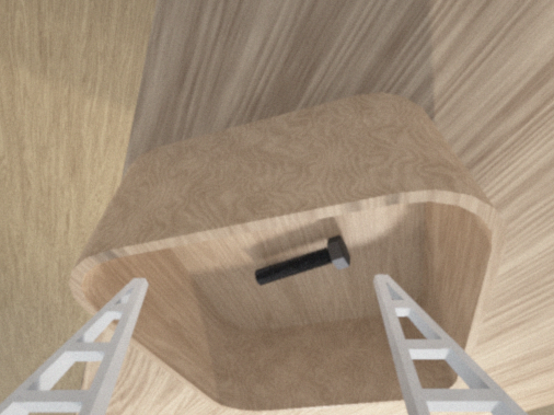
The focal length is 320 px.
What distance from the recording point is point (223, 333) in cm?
28.4

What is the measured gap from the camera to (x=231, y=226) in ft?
0.36

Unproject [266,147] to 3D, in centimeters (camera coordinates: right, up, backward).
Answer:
(-0.5, 2.6, -14.1)

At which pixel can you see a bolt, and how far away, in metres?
(307, 262), 0.216 metres

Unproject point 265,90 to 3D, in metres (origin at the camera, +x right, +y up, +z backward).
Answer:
(-0.005, 0.055, -0.149)

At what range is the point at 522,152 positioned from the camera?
6.88 inches

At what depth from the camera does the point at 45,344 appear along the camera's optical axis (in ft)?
7.50

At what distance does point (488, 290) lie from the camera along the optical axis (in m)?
0.14

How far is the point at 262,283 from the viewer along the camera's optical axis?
0.23 metres

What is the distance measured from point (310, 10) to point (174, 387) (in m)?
0.46

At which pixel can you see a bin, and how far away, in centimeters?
(316,310), 28.4 centimeters

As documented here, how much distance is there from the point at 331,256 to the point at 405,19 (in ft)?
0.43

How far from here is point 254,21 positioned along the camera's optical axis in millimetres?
129

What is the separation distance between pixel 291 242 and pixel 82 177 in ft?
4.23

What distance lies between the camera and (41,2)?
0.83 metres
